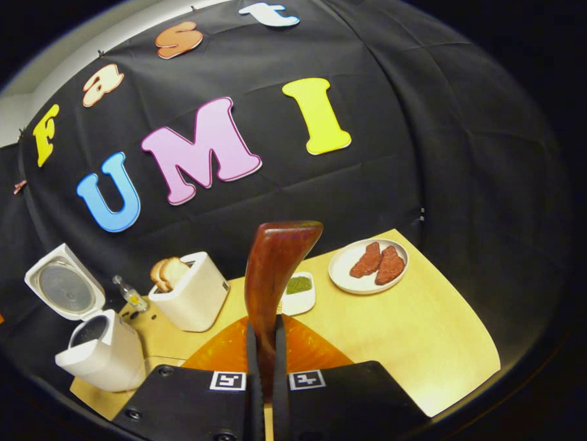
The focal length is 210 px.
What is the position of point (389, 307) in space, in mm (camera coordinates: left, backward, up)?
(-204, -358, -196)

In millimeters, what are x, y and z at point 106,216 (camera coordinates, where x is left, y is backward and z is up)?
(763, -598, 25)

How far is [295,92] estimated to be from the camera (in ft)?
1.839

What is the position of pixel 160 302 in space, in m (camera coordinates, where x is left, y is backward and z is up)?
(0.315, -0.392, -0.228)

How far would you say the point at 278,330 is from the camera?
0.107 metres

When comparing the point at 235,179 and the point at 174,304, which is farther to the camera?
the point at 235,179

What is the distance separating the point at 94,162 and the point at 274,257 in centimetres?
94.5

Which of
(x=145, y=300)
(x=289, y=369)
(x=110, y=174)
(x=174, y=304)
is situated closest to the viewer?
(x=289, y=369)

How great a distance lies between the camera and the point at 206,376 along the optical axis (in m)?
0.055

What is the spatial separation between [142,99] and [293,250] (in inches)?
33.25

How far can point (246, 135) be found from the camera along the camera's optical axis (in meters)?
0.599

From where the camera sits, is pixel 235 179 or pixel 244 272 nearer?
pixel 235 179

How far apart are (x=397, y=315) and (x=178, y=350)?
1.749ft

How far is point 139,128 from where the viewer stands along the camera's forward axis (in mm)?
525

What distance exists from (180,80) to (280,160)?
50.4cm

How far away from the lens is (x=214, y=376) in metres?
0.057

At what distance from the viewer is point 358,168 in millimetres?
675

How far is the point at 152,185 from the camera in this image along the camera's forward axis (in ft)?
2.001

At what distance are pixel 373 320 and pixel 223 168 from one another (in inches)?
25.01

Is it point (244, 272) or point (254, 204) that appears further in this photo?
point (244, 272)

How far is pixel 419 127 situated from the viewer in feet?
1.891

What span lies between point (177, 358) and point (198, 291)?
0.227 m

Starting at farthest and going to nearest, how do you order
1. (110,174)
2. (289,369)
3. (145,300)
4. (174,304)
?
1. (145,300)
2. (110,174)
3. (174,304)
4. (289,369)
